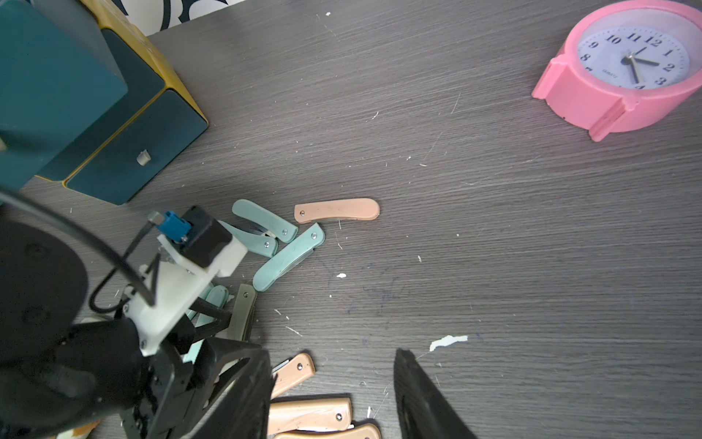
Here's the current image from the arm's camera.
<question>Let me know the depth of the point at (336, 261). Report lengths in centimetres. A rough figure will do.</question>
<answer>27 centimetres</answer>
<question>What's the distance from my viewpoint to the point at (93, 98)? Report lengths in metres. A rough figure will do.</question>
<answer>0.20 metres</answer>
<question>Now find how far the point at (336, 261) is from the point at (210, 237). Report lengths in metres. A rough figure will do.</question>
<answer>0.13 metres</answer>
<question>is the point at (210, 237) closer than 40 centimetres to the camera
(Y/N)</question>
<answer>Y</answer>
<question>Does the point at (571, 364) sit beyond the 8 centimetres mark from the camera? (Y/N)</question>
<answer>Y</answer>
